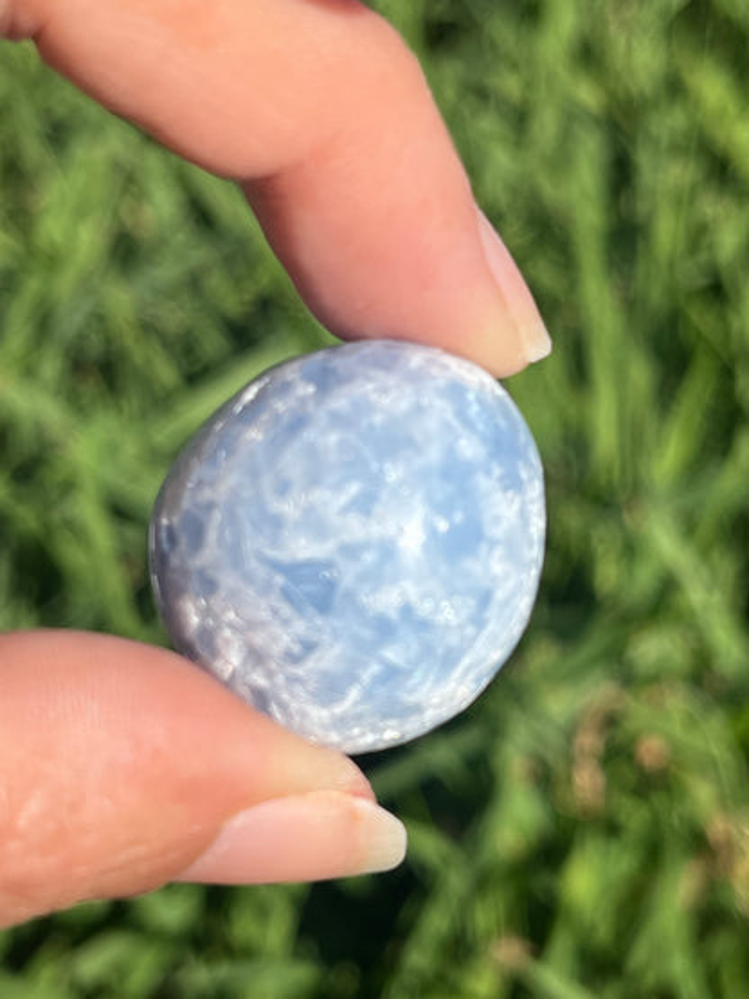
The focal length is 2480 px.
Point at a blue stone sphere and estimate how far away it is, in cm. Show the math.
Location: (355, 542)
Opposite edges: (247, 701), (474, 366)
Apparent size = sqrt((474 - 247)^2 + (701 - 366)^2) = 405 px
True size ≈ 2.6 cm
Distance from the camera = focal length * true size / apparent size = 2480 * 2.6 / 405 = 15.9 cm
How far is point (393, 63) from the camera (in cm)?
18.4
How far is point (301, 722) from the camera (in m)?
0.162
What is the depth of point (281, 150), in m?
0.185
